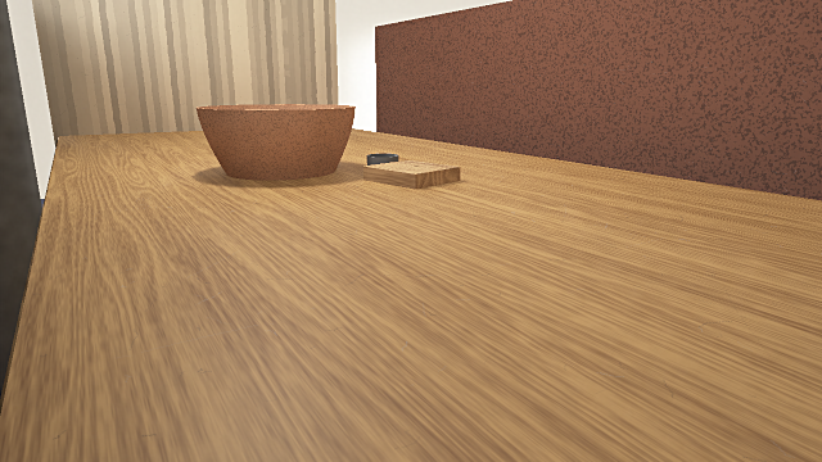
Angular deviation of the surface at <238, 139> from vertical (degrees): 18
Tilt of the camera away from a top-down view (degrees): 75
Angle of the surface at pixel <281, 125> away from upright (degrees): 12
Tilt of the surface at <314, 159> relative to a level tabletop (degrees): 66
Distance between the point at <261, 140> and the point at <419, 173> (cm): 22.1
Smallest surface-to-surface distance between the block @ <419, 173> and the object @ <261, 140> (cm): 5.9
